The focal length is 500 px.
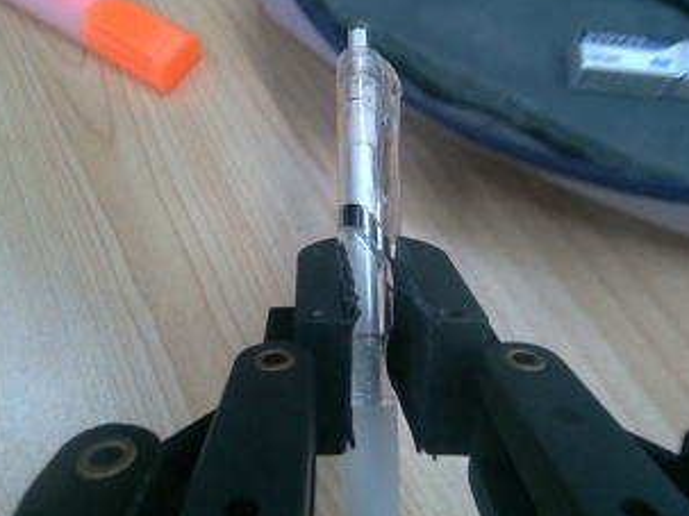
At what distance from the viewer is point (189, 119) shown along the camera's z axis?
180 millimetres

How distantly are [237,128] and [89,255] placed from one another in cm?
6.8

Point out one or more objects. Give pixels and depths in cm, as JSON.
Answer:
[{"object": "open pencil case", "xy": [571, 105], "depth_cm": 17.0}, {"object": "small white eraser", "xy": [642, 67], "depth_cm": 16.7}]

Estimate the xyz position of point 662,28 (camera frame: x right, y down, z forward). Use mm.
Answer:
(119, -86, 188)

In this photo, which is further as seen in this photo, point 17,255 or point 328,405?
point 17,255

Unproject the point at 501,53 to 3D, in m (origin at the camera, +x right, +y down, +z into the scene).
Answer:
(0.057, -0.075, 0.181)

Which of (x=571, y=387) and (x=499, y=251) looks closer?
(x=571, y=387)

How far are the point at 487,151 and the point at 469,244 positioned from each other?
3.5 centimetres

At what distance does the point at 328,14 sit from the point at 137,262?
111 millimetres

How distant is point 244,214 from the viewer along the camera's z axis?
0.546 feet

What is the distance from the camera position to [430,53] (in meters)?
0.175

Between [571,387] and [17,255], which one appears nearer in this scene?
[571,387]

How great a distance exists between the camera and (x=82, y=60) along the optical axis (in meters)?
0.189

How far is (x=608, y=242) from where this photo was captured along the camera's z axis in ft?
0.543

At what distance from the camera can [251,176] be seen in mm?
172

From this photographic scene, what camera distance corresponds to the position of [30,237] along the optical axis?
0.162 meters

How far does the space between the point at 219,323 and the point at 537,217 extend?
0.362 ft

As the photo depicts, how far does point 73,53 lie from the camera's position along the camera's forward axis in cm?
19.0
